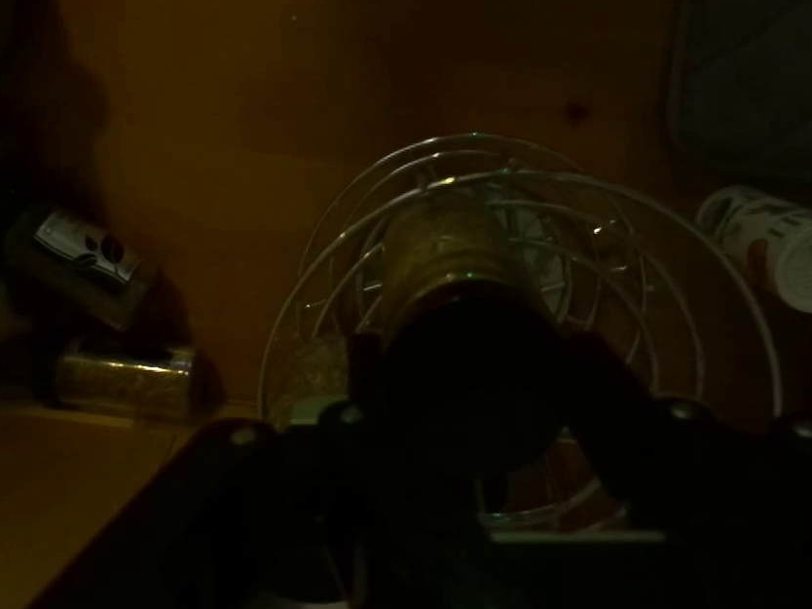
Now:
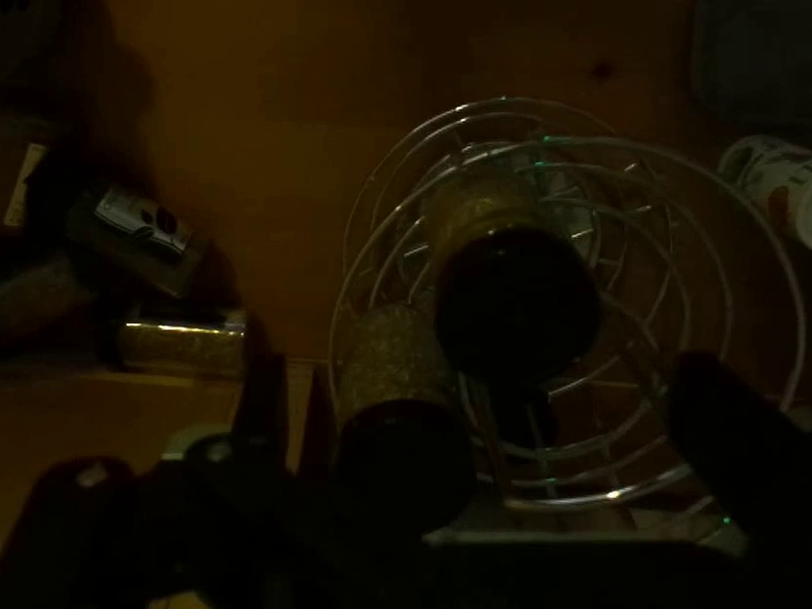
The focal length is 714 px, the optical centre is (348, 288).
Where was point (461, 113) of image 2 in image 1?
[429, 147]
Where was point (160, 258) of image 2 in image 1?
[101, 288]
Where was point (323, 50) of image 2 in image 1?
[287, 78]
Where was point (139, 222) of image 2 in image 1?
[82, 249]
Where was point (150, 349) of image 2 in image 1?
[89, 385]
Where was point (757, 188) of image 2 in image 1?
[735, 240]
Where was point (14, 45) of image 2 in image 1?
out of view
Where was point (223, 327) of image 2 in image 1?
[169, 365]
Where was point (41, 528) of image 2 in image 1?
on the gripper
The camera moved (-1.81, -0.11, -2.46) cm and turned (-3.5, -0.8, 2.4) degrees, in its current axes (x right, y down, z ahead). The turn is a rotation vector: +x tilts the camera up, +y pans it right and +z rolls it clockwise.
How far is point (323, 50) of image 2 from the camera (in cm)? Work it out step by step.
Same point in image 1: (287, 78)
Lens distortion: small
Without the rotation = (287, 78) rotated by (3.5, 0.8, -2.4) degrees = (286, 33)
Disparity in x = 286 - 323 = -37 px
Pixels from centre = 286 - 348 = -62 px
Depth = (focal length × move right - pixels from centre × move ahead) / disparity = (714 × (-1.81) - (-62) × (-2.46)) / (-37) = (-1292.34 - 152.52) / (-37) = -1444.86 / (-37) = 39.1 cm
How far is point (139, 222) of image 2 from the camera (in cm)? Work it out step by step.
Same point in image 1: (82, 249)
Lens distortion: small
Without the rotation = (82, 249) rotated by (3.5, 0.8, -2.4) degrees = (90, 216)
Disparity in x = 90 - 139 = -49 px
Pixels from centre = 90 - 348 = -258 px
Depth = (focal length × move right - pixels from centre × move ahead) / disparity = (714 × (-1.81) - (-258) × (-2.46)) / (-49) = (-1292.34 - 634.68) / (-49) = -1927.02 / (-49) = 39.3 cm
